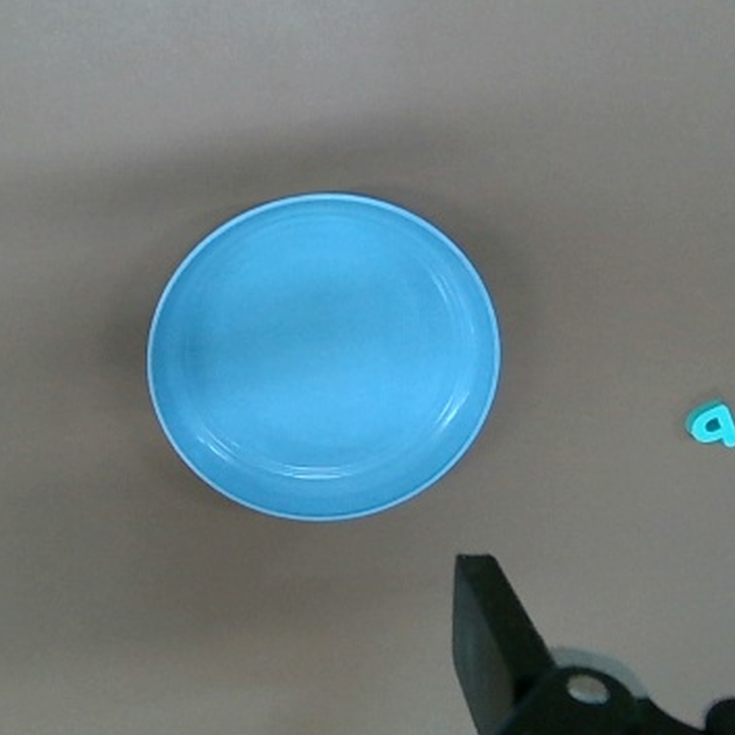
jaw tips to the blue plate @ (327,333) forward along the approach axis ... 11.9 inches
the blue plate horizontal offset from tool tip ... 1.7 inches to the right
